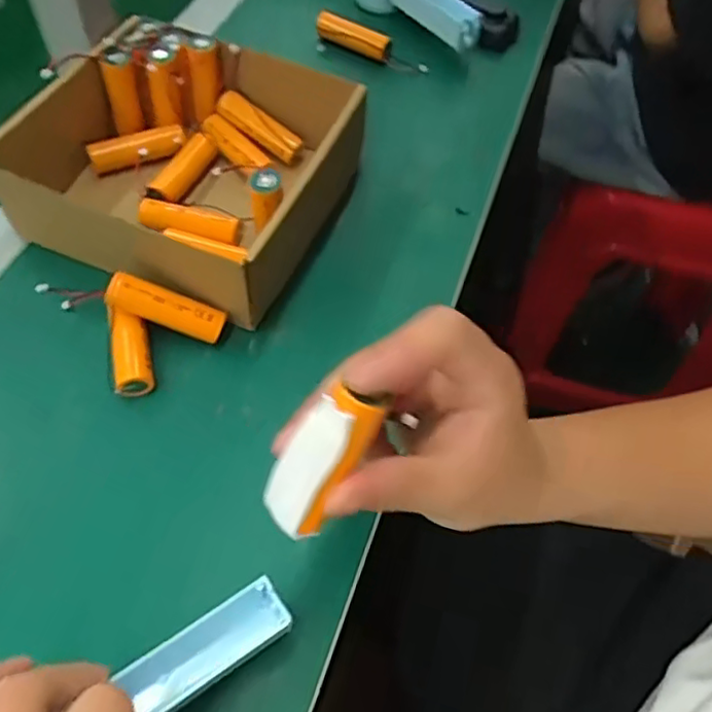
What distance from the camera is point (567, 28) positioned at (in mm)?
975

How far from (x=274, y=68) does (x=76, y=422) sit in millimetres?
289

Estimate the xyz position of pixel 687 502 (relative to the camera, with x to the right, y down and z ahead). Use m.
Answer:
(0.186, 0.082, 0.366)

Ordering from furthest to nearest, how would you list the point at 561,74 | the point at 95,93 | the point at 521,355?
the point at 521,355
the point at 561,74
the point at 95,93

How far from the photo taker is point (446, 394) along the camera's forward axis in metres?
0.283

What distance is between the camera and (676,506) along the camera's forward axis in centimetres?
36.7

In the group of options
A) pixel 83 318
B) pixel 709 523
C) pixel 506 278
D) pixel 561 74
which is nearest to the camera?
pixel 709 523

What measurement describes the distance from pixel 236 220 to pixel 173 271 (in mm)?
74

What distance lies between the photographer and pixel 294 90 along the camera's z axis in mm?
489

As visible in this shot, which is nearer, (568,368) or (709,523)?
(709,523)

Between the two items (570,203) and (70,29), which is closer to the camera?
(70,29)

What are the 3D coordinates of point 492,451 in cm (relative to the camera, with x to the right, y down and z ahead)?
(6.0, 4.2, 28.6)

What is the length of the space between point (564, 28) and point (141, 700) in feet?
3.358

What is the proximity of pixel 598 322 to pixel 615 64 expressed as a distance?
647 millimetres

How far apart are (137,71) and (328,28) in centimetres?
21.6

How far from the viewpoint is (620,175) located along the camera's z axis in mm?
793

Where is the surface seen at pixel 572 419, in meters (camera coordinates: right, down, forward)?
(0.123, 0.036, 0.369)

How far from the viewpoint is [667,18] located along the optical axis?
61.9cm

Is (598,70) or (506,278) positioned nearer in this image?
(598,70)

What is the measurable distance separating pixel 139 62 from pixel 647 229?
0.643 metres

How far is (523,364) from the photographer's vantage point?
3.563 ft

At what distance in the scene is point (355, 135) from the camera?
499 millimetres

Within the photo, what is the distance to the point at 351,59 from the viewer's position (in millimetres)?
603
